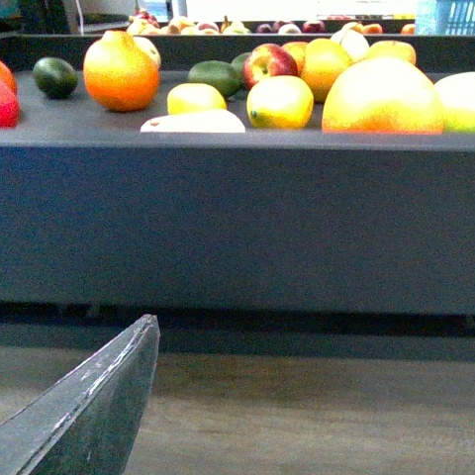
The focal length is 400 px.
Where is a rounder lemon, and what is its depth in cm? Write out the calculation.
Location: (280, 101)
Edges: (246, 101), (313, 101)
Apparent size = 313 - 246 = 67 px
True size ≈ 7.0 cm
Distance = focal length * true size / apparent size = 400 * 7.0 / 67 = 41.8 cm
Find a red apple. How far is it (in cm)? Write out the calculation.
Location: (269, 59)
Edges: (243, 70), (292, 55)
Apparent size = sqrt((292 - 243)^2 + (70 - 55)^2) = 51 px
True size ≈ 7.0 cm
Distance = focal length * true size / apparent size = 400 * 7.0 / 51 = 54.9 cm
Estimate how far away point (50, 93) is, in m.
0.579
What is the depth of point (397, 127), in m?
0.255
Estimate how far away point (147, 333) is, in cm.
9.3
